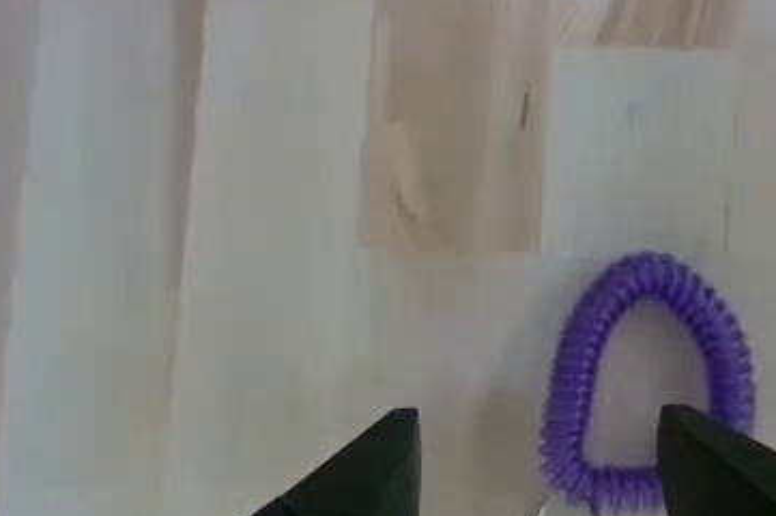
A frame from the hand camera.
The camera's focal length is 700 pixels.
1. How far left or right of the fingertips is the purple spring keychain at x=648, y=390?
Right: 2.5 cm.
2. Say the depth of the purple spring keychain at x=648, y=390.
15.6 cm.
